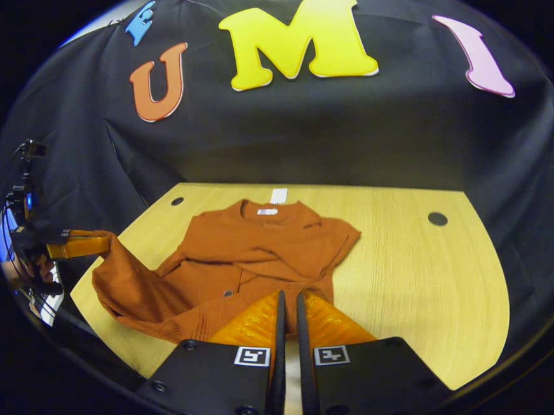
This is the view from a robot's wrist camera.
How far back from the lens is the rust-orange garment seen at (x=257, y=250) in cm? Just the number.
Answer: 39.2
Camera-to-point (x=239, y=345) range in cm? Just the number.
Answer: 7.5
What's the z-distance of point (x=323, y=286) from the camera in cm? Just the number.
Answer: 31.4
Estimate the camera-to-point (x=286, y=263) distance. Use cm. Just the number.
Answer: 35.9
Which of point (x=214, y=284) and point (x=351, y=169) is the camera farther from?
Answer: point (x=351, y=169)
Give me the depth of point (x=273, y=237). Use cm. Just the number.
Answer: 41.9
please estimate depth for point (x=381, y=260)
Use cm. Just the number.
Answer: 34.1
